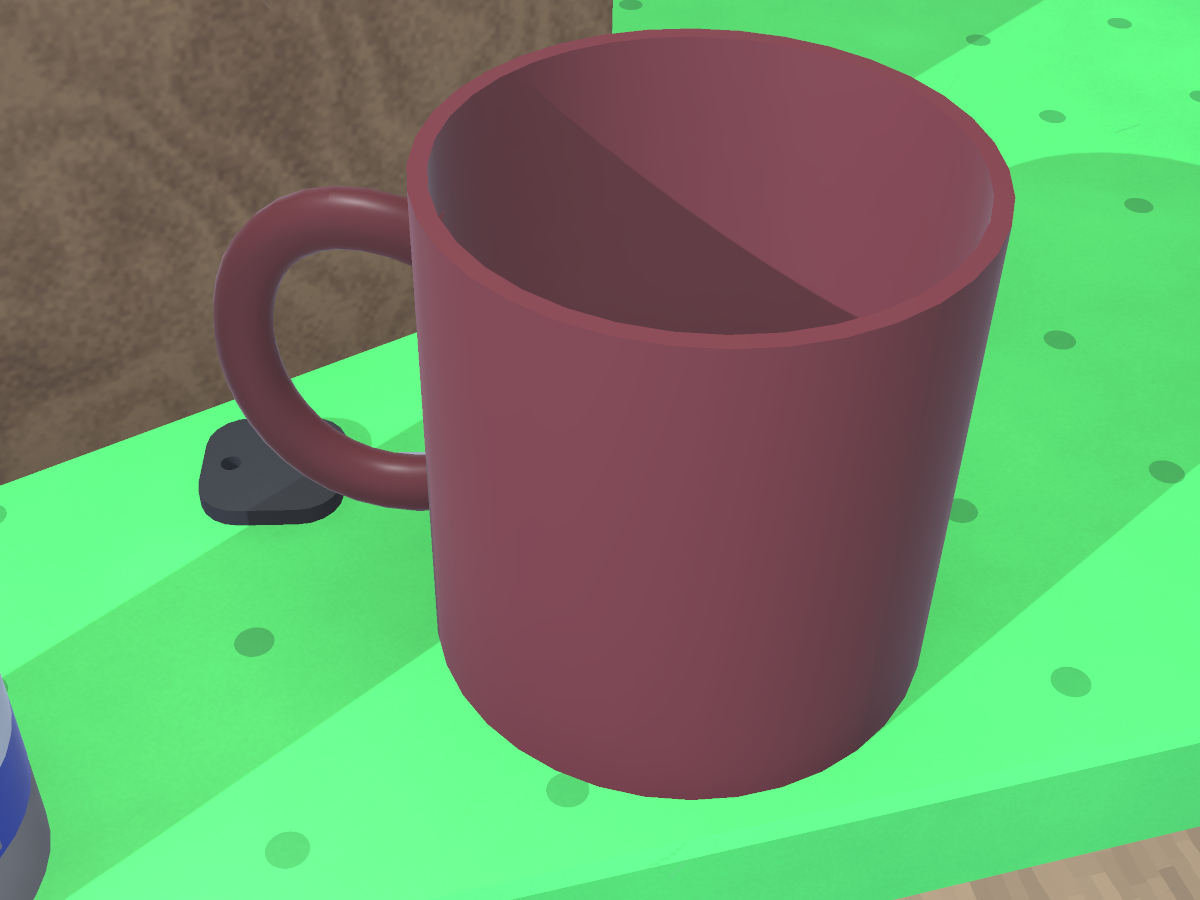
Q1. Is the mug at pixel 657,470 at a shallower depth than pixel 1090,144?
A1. yes

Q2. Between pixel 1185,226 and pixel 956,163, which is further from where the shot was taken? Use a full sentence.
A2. Of pixel 956,163 and pixel 1185,226, the one farther from the camera is pixel 1185,226.

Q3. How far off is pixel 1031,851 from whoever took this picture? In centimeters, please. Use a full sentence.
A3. The distance between the camera and pixel 1031,851 comes out to 28.5 centimetres.

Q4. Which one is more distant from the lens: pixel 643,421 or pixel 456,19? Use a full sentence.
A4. Comparing pixel 456,19 and pixel 643,421, the more distant object is pixel 456,19.

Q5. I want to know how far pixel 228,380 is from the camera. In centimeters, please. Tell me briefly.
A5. Along the camera's viewing axis, pixel 228,380 is 27.5 centimetres out.

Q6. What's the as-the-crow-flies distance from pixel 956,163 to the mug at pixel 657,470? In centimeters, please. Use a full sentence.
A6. The estimated distance from the mug at pixel 657,470 to pixel 956,163 is 7.4 centimetres.

